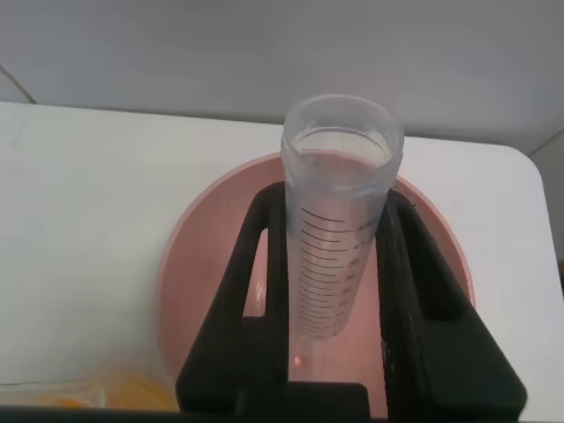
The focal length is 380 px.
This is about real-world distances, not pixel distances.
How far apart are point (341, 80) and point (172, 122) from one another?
128 mm

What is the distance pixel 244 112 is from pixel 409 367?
23.7 centimetres

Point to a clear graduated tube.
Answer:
(338,223)

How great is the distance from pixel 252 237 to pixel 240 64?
16.0 centimetres

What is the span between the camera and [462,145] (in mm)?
288

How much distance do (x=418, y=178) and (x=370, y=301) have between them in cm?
10.2

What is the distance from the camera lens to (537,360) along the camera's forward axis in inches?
9.30

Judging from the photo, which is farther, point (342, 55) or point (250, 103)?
point (250, 103)

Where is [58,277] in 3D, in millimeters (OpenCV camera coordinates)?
(-140, 42, 243)

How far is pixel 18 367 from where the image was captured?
8.86 inches

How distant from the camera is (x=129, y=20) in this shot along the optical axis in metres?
0.206

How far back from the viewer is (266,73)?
0.239 m

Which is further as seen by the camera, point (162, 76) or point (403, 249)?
point (162, 76)

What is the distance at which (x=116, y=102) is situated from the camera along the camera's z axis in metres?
0.277

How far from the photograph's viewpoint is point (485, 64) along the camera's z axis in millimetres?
219

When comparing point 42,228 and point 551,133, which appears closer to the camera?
point 42,228

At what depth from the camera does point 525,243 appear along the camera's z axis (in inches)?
10.36

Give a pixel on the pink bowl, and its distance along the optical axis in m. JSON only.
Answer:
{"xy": [207, 270], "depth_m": 0.205}

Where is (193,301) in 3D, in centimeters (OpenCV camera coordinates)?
(-4.5, 4.6, 19.5)
